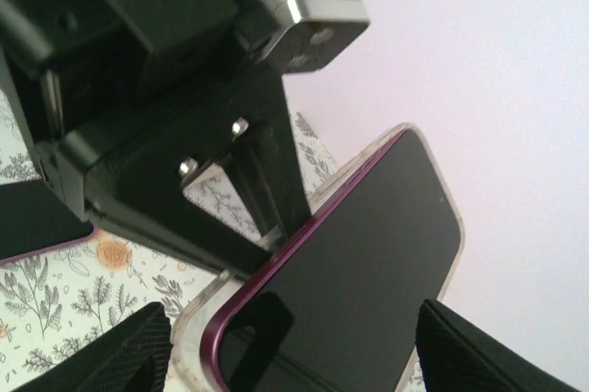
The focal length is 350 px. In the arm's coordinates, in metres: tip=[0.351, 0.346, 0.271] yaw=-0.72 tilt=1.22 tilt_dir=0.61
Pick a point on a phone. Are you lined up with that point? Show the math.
Phone: at (310, 331)
Where the gripper would land, going straight down: (288, 328)
Error right in the picture ≈ 0.009 m
Error up in the picture ≈ 0.003 m
Picture right, in the arm's axes = (cos(yaw), sin(yaw)) = (cos(-0.72), sin(-0.72)) = (0.752, -0.659)
Picture up, in the arm's axes = (-sin(yaw), cos(yaw)) = (0.659, 0.752)
Move = error right · picture right + error up · picture up = 0.009 · (0.752, -0.659) + 0.003 · (0.659, 0.752) = (0.009, -0.004) m
Target = tip + move = (0.351, 0.346) + (0.009, -0.004) = (0.360, 0.342) m
Distance to move = √(0.009² + (-0.004)²) = 0.010 m
Lined up (within 0.02 m)? 0.010 < 0.02, so yes
